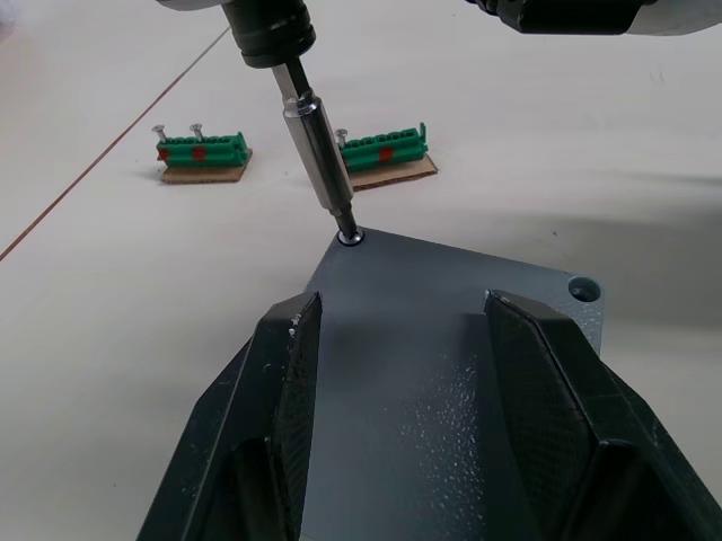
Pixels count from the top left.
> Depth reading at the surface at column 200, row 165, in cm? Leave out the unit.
24.1
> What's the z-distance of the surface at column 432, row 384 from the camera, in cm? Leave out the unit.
9.5
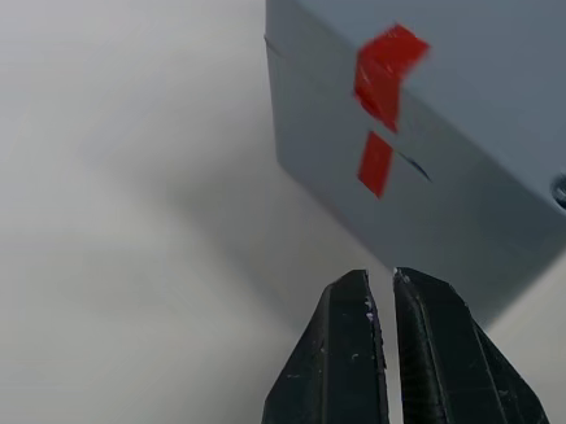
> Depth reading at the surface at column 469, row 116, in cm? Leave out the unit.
8.5
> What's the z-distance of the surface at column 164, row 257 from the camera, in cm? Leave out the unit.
14.6
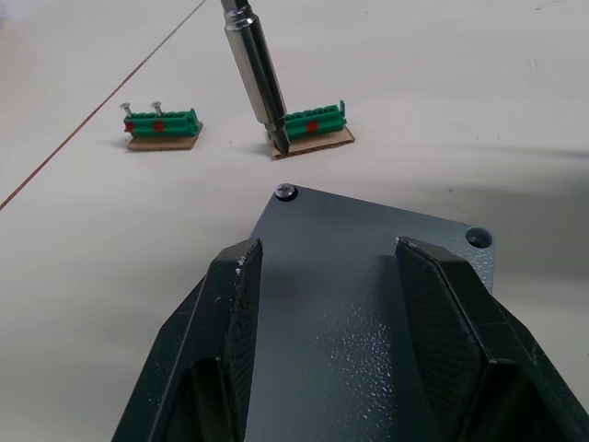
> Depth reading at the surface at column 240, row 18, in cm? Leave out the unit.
12.3
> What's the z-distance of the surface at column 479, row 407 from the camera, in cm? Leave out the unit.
6.0
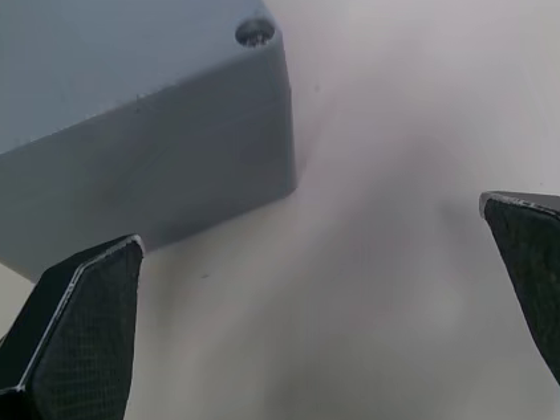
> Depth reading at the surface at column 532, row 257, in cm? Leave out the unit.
8.8
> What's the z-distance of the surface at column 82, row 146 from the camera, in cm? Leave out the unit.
9.4
